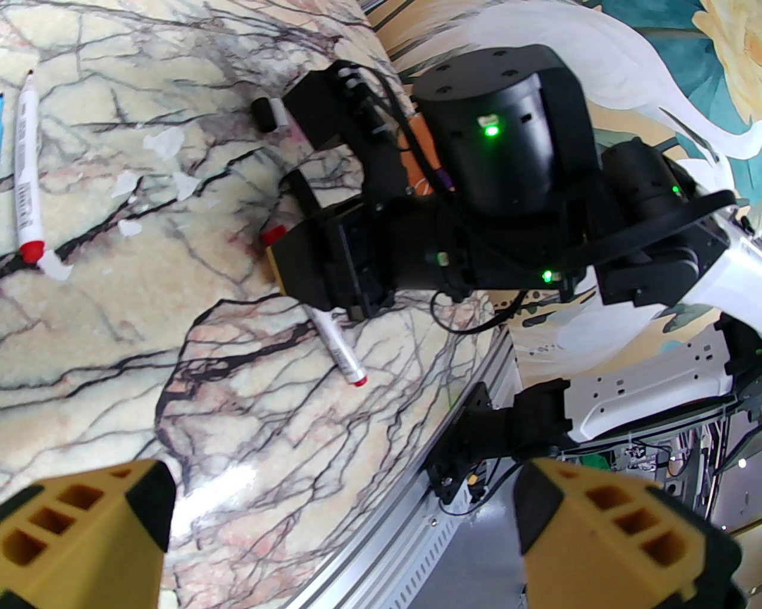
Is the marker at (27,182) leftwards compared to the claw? yep
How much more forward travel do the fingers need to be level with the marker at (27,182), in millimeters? The marker at (27,182) is 102 mm ahead.
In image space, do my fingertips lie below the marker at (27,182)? Yep.
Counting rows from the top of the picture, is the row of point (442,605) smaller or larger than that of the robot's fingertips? The row number is larger for point (442,605).
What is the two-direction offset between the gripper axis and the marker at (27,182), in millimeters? The gripper should go 156 mm to the left and 67 mm up.
